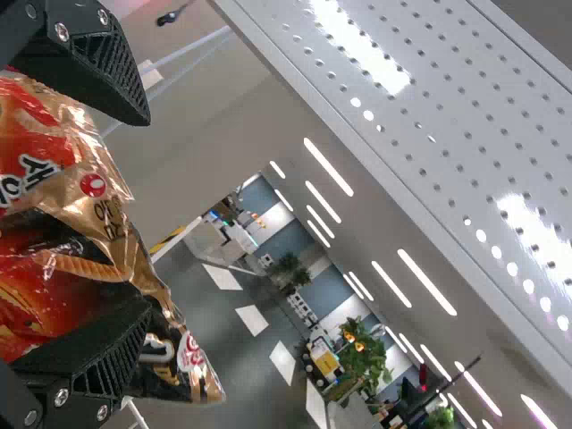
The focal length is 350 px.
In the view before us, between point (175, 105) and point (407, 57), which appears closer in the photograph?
point (407, 57)

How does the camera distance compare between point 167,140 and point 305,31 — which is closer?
point 305,31

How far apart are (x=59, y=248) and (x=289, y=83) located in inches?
8.27

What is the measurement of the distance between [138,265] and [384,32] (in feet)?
0.905

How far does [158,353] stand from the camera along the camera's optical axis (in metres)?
0.182

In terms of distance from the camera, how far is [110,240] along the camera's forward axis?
0.195 meters

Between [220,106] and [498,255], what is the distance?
133.5 centimetres

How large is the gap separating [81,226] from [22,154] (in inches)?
4.53

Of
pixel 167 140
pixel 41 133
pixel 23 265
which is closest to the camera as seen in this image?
pixel 23 265

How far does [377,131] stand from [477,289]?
0.141 metres

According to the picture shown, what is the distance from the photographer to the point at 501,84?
0.292 m

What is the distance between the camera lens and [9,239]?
7.03 inches

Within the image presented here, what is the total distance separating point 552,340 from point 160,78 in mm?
1579

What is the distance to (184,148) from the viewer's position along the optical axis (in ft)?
4.671

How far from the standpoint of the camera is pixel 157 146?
141.7 cm

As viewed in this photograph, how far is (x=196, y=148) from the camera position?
4.831 ft

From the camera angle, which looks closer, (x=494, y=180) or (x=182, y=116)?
(x=494, y=180)

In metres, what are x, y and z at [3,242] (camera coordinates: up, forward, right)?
(-0.015, 0.177, -0.145)

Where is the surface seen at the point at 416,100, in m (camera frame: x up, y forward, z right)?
(0.093, 0.290, 0.104)

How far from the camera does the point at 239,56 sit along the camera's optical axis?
4.861 ft

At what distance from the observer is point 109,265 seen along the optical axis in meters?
0.187

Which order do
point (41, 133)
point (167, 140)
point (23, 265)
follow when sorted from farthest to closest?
point (167, 140) → point (41, 133) → point (23, 265)

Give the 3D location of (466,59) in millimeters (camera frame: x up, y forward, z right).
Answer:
(131, 299, 151)
